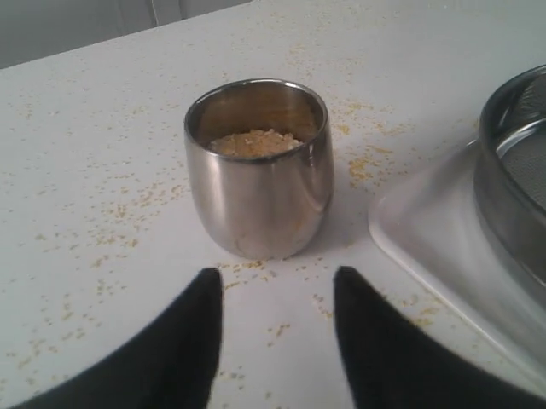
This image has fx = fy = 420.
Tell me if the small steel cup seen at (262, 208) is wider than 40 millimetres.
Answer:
Yes.
